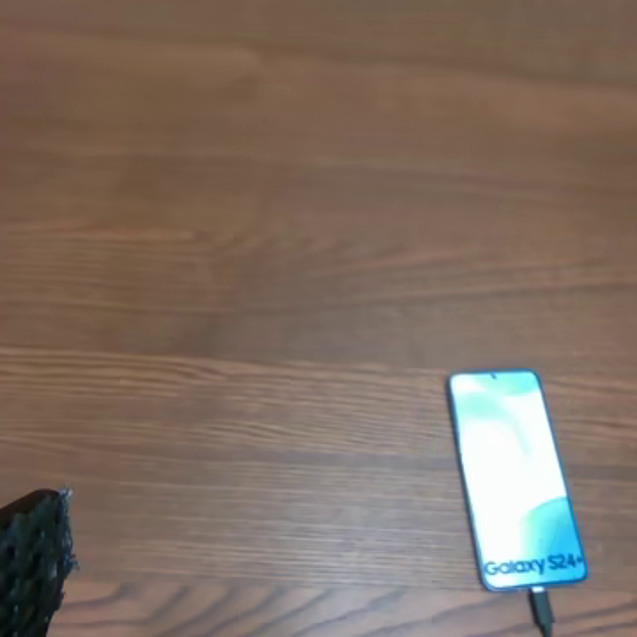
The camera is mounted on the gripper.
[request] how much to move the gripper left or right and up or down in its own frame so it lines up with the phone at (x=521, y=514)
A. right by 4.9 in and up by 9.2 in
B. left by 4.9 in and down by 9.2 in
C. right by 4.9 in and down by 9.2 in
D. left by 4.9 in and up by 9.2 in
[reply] C. right by 4.9 in and down by 9.2 in
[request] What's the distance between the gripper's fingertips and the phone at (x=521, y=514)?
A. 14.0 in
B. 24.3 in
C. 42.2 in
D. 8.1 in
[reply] A. 14.0 in
